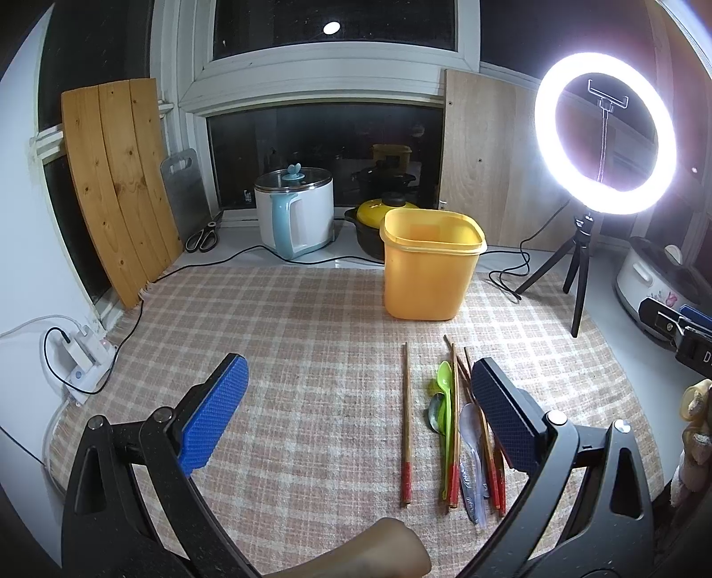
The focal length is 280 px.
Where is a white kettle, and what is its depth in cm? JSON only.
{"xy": [295, 216], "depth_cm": 50.7}
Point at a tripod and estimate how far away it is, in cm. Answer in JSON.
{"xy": [582, 275], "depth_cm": 35.1}
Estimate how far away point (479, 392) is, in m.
0.094
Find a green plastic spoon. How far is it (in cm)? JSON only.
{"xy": [444, 377], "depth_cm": 31.4}
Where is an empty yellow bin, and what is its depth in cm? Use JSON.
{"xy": [429, 264], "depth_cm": 34.5}
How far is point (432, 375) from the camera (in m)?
0.335
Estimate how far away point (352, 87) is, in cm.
48.9
